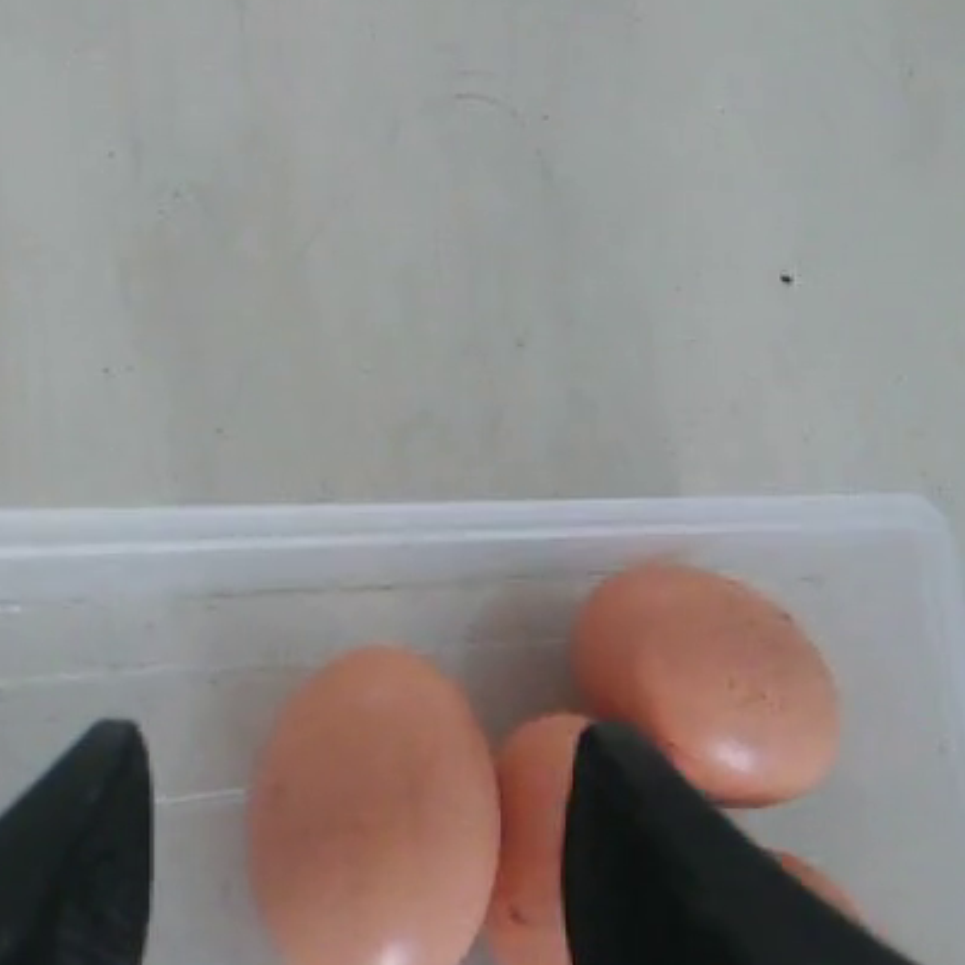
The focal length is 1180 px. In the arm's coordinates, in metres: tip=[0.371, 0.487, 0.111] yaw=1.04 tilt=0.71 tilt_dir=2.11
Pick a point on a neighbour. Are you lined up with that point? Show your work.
Neighbour: pixel (703, 679)
Spot straight below the gripper: (133, 793)
Error right in the picture ≈ 0.092 m
Error up in the picture ≈ 0.021 m
Picture right, in the arm's axes = (cos(yaw), sin(yaw)) = (cos(1.04), sin(1.04)) = (0.506, 0.862)
Picture up, in the arm's axes = (-sin(yaw), cos(yaw)) = (-0.862, 0.506)
Move = error right × picture right + error up × picture up = 0.092 × (0.506, 0.862) + 0.021 × (-0.862, 0.506) = (0.028, 0.090) m
Target = tip + move = (0.371, 0.487) + (0.028, 0.090) = (0.399, 0.577) m
Distance to move = √(0.028² + 0.090²) = 0.094 m
Lined up (within 0.02 m)? 0.094 ≥ 0.02, so no
